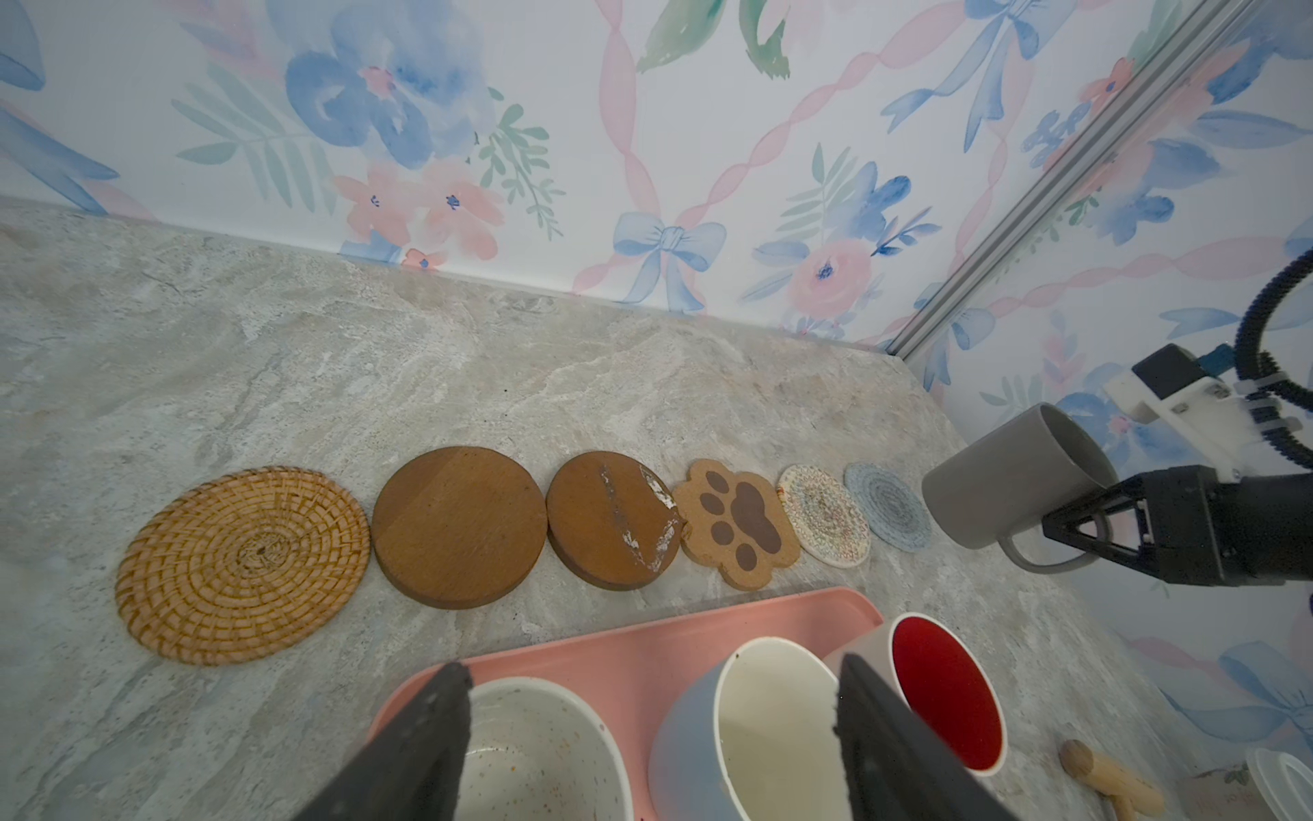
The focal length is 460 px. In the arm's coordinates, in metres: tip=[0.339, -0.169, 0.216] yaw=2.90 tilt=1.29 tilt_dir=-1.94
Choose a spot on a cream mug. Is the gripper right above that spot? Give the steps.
Cream mug: at (539, 753)
Where the gripper would land: (496, 817)
Error right in the picture ≈ 0.011 m
Error up in the picture ≈ 0.018 m
Picture right, in the arm's axes = (cos(yaw), sin(yaw)) = (cos(2.90), sin(2.90)) = (-0.971, 0.239)
Picture up, in the arm's axes = (-sin(yaw), cos(yaw)) = (-0.239, -0.971)
Move = error right × picture right + error up × picture up = 0.011 × (-0.971, 0.239) + 0.018 × (-0.239, -0.971) = (-0.015, -0.015) m
Goal = tip + move = (0.339, -0.169) + (-0.015, -0.015) = (0.324, -0.184) m
Distance to move = √((-0.015)² + (-0.015)²) = 0.021 m
Lined up (within 0.02 m)? 0.021 ≥ 0.02, so no
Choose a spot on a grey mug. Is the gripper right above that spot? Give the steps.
Grey mug: at (1010, 475)
Where the gripper would land: (496, 817)
Error right in the picture ≈ 0.351 m
Error up in the picture ≈ 0.204 m
Picture right, in the arm's axes = (cos(yaw), sin(yaw)) = (cos(2.90), sin(2.90)) = (-0.971, 0.239)
Picture up, in the arm's axes = (-sin(yaw), cos(yaw)) = (-0.239, -0.971)
Move = error right × picture right + error up × picture up = 0.351 × (-0.971, 0.239) + 0.204 × (-0.239, -0.971) = (-0.390, -0.114) m
Goal = tip + move = (0.339, -0.169) + (-0.390, -0.114) = (-0.051, -0.283) m
Distance to move = √((-0.390)² + (-0.114)²) = 0.406 m
Lined up (within 0.02 m)? 0.406 ≥ 0.02, so no
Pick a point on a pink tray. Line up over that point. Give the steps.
Pink tray: at (639, 633)
Where the gripper would land: (496, 817)
Error right in the picture ≈ 0.072 m
Error up in the picture ≈ 0.090 m
Picture right, in the arm's axes = (cos(yaw), sin(yaw)) = (cos(2.90), sin(2.90)) = (-0.971, 0.239)
Picture up, in the arm's axes = (-sin(yaw), cos(yaw)) = (-0.239, -0.971)
Move = error right × picture right + error up × picture up = 0.072 × (-0.971, 0.239) + 0.090 × (-0.239, -0.971) = (-0.091, -0.070) m
Goal = tip + move = (0.339, -0.169) + (-0.091, -0.070) = (0.248, -0.239) m
Distance to move = √((-0.091)² + (-0.070)²) = 0.115 m
Lined up already (within 0.02 m)? 0.115 ≥ 0.02, so no
